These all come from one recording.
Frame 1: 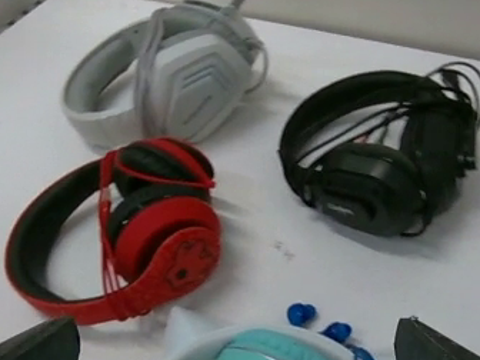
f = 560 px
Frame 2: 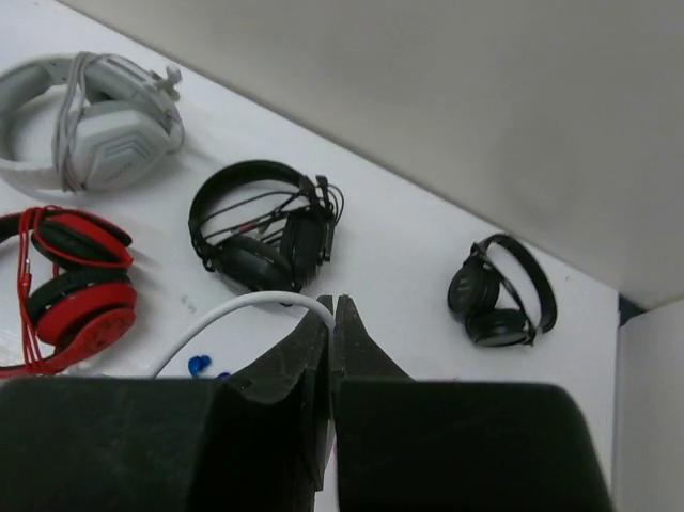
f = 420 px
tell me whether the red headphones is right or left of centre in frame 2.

left

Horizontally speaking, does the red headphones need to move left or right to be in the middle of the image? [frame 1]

right

